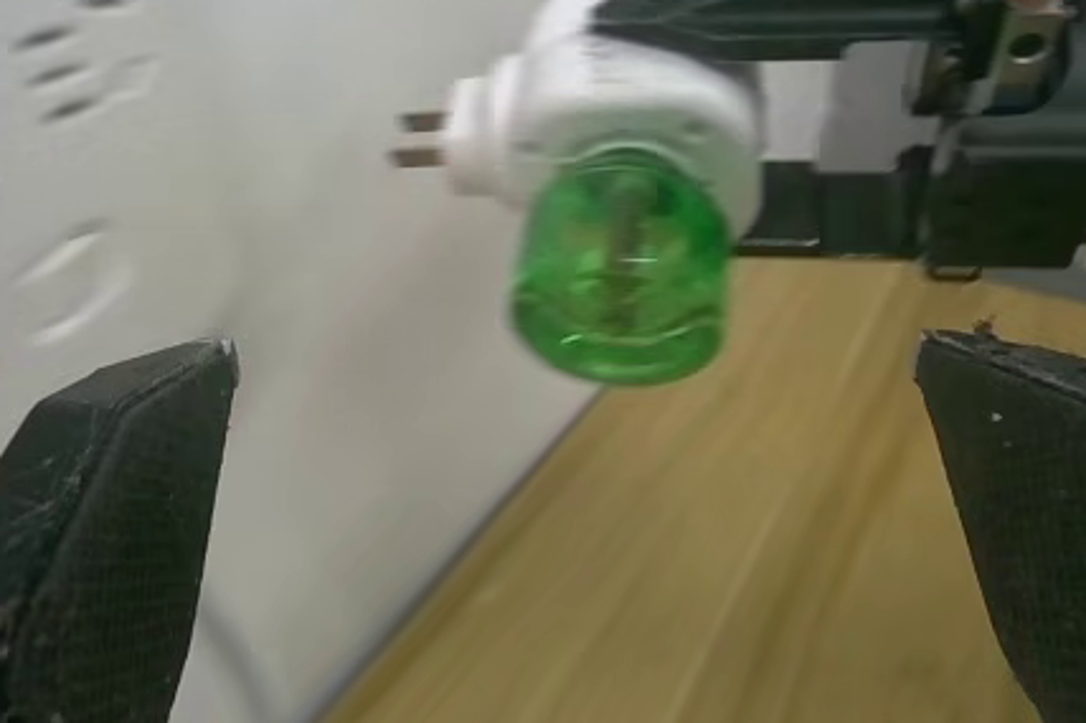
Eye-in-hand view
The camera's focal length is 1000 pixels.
check: width of the small green bottle < 0.018 metres? Write 1 for yes and 0 for no.
0
